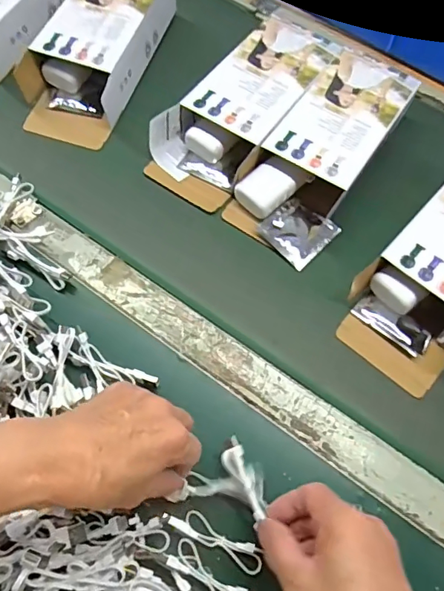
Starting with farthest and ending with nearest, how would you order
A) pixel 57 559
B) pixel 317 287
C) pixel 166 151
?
pixel 166 151 → pixel 317 287 → pixel 57 559

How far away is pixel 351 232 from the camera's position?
486 millimetres

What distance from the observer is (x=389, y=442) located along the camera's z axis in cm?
39.1

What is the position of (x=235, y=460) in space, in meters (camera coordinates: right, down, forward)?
(0.010, 0.120, 0.341)

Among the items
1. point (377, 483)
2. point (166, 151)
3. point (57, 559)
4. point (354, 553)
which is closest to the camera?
point (354, 553)

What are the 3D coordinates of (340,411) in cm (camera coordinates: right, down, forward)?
(10.2, 10.0, 40.1)

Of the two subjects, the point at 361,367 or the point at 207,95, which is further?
the point at 207,95

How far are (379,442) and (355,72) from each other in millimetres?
392

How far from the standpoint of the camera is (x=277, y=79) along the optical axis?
1.671 ft

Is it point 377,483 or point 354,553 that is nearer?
point 354,553

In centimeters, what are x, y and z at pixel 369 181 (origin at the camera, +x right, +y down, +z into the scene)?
(16.2, -12.5, 51.5)

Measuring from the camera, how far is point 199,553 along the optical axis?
33.9cm

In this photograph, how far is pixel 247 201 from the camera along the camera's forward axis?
480 mm

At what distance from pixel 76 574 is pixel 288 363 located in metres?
0.226

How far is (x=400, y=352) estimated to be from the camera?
43.0 centimetres

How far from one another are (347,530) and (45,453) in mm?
179

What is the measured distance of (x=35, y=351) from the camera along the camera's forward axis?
39.3cm

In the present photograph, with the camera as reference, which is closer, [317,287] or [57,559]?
[57,559]

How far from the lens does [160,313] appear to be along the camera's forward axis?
0.433 metres

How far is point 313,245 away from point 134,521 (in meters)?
0.299

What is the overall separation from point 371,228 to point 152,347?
0.257 m

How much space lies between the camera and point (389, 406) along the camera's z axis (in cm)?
40.6

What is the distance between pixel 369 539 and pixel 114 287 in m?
0.294
